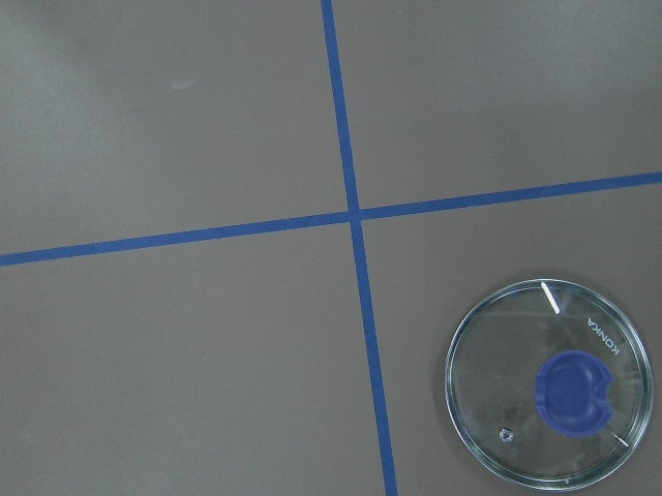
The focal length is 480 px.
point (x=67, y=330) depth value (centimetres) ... 43.1
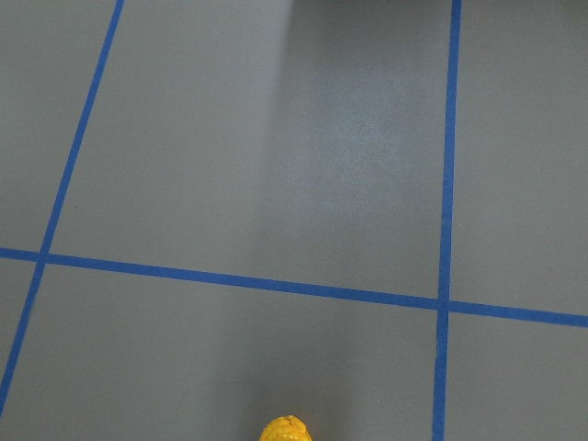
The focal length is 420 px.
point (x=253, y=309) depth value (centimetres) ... 40.5
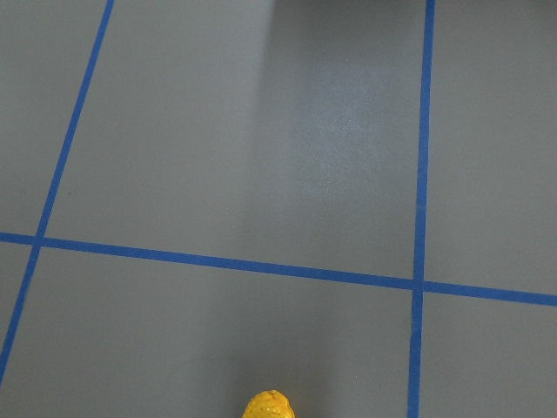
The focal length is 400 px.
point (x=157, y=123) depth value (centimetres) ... 46.2
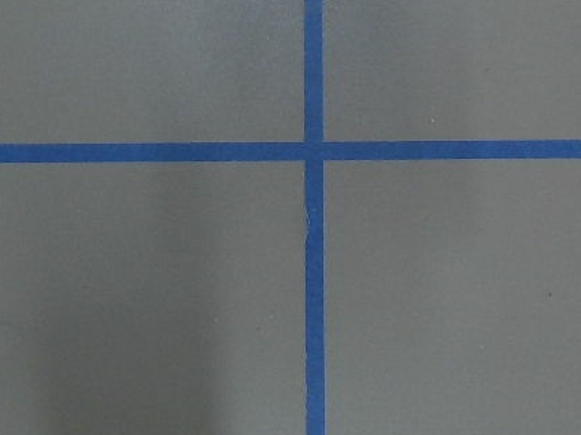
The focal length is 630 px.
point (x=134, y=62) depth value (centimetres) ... 34.4
